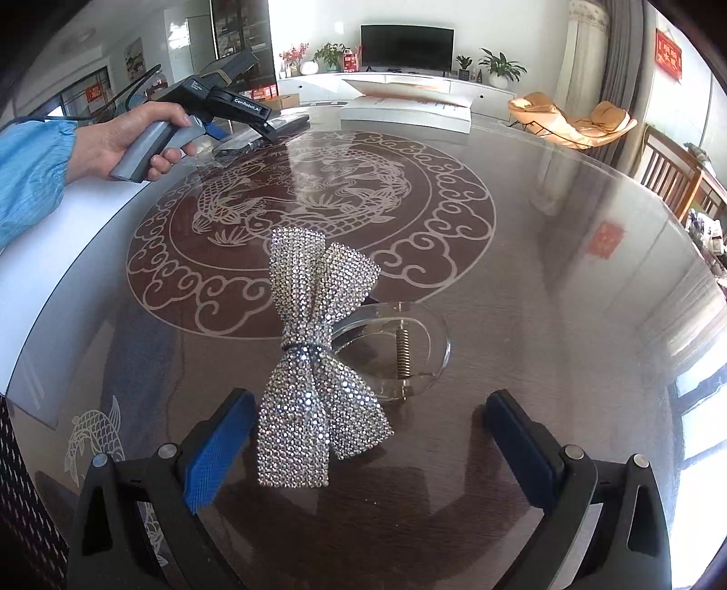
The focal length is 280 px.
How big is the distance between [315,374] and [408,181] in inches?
8.42

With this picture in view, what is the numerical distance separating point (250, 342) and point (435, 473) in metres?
0.109

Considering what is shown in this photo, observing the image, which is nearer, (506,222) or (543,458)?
(543,458)

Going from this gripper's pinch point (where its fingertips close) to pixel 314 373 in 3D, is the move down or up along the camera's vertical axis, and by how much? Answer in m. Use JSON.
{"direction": "up", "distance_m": 0.018}

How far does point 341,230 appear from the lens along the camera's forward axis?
0.623ft

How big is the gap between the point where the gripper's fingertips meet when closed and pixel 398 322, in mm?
37

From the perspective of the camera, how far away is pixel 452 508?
0.290ft

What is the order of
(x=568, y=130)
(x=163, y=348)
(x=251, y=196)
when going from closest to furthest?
1. (x=163, y=348)
2. (x=251, y=196)
3. (x=568, y=130)

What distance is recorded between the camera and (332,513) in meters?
0.089

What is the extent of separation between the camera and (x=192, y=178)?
0.912 feet

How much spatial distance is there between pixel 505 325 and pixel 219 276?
0.586 feet

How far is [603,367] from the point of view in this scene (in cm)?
12.0

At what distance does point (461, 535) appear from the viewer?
8.1cm

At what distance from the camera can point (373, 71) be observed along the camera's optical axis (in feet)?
6.429

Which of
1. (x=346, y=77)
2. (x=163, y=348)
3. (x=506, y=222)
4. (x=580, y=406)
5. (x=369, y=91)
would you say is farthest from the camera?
(x=346, y=77)

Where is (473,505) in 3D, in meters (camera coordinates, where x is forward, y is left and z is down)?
(0.088, -0.043, 0.079)

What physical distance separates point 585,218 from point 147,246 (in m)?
0.431

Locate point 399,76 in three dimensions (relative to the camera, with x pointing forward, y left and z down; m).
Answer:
(1.888, -0.289, -2.166)

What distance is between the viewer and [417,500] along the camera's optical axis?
9.2 centimetres

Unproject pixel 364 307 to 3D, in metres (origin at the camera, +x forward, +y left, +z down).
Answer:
(0.149, 0.002, -0.002)

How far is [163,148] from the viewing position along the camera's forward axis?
22.1 centimetres

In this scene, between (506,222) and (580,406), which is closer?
(580,406)

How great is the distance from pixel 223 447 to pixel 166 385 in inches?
2.87

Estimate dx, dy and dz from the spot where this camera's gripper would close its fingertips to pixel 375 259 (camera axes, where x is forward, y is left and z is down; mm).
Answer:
(41, -4, -68)

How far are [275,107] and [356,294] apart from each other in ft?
9.951

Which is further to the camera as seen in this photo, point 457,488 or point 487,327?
point 487,327

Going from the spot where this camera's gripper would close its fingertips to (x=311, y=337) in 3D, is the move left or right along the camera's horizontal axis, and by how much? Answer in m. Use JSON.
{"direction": "left", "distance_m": 0.018}
